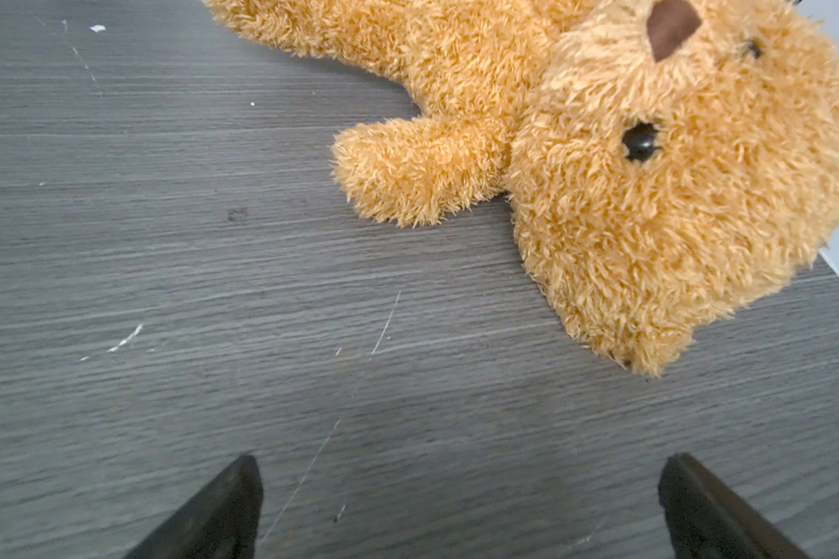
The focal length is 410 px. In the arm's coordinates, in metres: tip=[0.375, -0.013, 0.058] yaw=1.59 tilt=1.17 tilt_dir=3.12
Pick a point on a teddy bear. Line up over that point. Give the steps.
Teddy bear: at (603, 124)
Where the gripper would land: (446, 513)
Gap right in the image ≈ 0.045 m
Gap up in the image ≈ 0.093 m
Image right, in the arm's axes = (cos(yaw), sin(yaw)) = (cos(1.59), sin(1.59)) = (-0.019, 1.000)
Image up, in the arm's axes = (-sin(yaw), cos(yaw)) = (-1.000, -0.019)
Move = gap right · image right + gap up · image up = 0.045 · (-0.019, 1.000) + 0.093 · (-1.000, -0.019) = (-0.094, 0.043) m
Goal = tip + move = (0.375, -0.013) + (-0.094, 0.043) = (0.281, 0.030) m
Length of the move = √((-0.094)² + 0.043²) = 0.103 m
Lined up already (within 0.02 m)? 0.103 ≥ 0.02, so no
